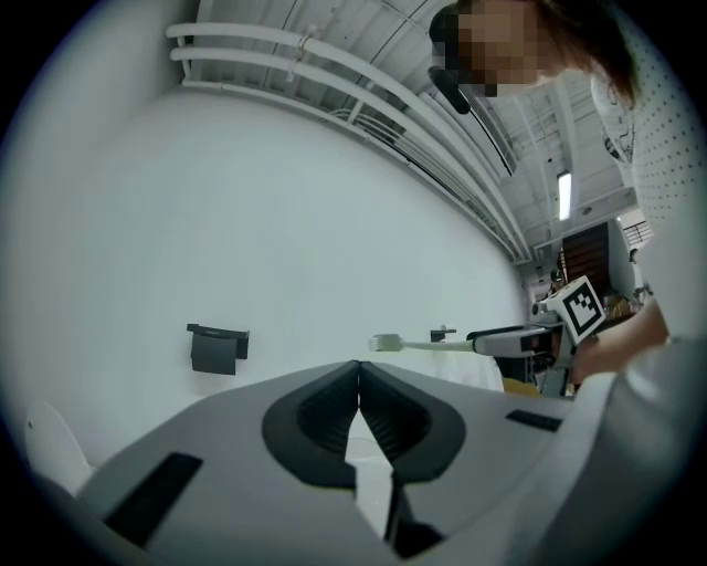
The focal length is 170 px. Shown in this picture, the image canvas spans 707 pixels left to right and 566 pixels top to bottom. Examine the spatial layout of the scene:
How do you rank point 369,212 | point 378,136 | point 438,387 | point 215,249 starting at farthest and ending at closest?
point 378,136
point 369,212
point 215,249
point 438,387

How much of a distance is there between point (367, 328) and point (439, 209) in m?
1.420

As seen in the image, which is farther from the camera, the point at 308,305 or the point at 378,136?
the point at 378,136

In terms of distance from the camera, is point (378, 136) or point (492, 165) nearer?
point (378, 136)

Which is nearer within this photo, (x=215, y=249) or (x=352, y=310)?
(x=215, y=249)

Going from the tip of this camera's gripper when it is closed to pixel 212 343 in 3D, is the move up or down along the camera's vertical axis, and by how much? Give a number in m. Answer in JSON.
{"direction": "down", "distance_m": 0.117}

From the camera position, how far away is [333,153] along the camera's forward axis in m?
0.919

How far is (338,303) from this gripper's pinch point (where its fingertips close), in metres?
0.597

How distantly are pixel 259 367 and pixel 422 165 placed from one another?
1.993m

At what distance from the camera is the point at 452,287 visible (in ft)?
4.000

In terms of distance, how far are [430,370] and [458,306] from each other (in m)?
0.612

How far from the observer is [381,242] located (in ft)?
3.033

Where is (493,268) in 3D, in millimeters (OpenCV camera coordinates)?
(2022, -204, 2035)

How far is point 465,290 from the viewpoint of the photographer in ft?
4.422

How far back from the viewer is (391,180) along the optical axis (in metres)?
1.162

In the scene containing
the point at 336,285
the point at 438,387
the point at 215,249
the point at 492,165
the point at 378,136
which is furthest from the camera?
the point at 492,165

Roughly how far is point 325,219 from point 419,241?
2.293 ft

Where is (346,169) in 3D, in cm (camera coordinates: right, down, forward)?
(-5.7, -71.0, 93.5)

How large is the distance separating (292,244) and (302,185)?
1.127 ft

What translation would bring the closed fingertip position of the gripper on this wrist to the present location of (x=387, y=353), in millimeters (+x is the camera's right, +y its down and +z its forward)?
(146, 292, 654)

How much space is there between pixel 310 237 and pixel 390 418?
0.723 metres

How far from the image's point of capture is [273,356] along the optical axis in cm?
52.2

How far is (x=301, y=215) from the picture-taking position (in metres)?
0.706

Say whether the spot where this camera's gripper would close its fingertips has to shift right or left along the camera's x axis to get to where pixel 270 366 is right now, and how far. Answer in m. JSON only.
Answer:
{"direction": "left", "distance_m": 0.304}

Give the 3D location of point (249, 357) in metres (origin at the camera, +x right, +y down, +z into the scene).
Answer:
(-0.359, 0.257, 0.481)

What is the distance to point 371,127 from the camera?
105.7 cm

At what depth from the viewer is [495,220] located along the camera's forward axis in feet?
6.930
